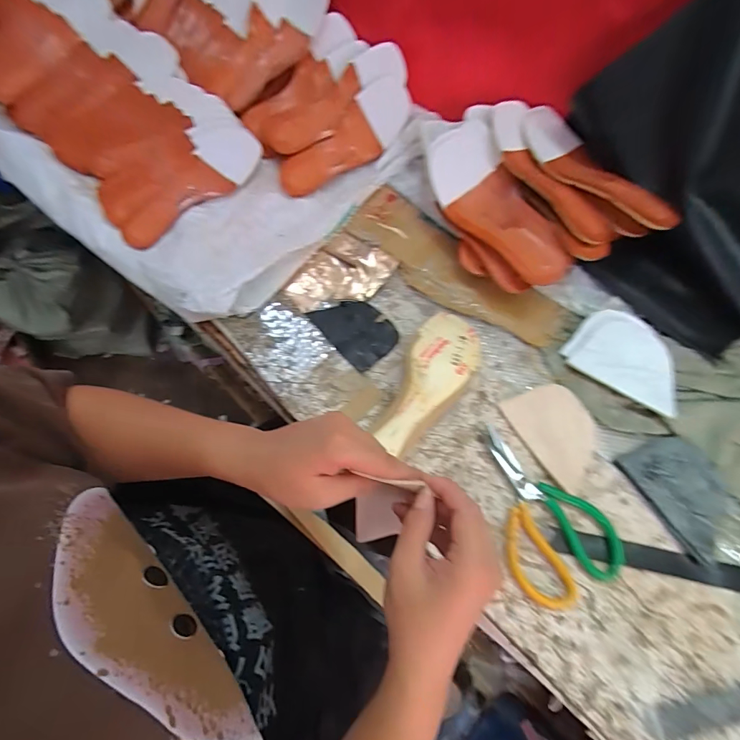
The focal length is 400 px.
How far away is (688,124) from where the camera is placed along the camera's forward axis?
49.7 centimetres

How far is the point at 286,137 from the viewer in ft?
2.13

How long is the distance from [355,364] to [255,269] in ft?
0.62

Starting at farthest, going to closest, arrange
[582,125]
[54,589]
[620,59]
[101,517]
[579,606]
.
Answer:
[582,125]
[620,59]
[579,606]
[101,517]
[54,589]

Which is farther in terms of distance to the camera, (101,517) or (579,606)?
(579,606)

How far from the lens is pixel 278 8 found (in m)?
0.76

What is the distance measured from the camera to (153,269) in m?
0.55

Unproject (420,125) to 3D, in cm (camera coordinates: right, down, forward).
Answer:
(7.5, -35.8, 62.8)

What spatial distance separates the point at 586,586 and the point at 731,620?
0.455 ft

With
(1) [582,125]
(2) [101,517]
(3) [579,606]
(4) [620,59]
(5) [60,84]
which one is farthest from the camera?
(5) [60,84]

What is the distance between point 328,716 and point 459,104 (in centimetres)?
83.8

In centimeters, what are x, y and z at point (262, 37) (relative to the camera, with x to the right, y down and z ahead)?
(-17.6, -53.8, 70.4)

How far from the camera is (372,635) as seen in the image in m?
0.43

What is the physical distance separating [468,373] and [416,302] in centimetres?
13.0

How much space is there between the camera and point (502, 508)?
427mm

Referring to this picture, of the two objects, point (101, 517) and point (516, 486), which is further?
point (516, 486)

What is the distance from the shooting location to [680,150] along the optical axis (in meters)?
0.51

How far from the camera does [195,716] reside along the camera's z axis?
212 millimetres

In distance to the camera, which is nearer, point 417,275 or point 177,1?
point 417,275

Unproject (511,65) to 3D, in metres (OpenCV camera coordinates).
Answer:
(0.200, -0.427, 0.607)

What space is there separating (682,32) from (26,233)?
4.485 feet

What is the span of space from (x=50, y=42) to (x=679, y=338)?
106.0 cm

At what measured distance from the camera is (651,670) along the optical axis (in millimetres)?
359
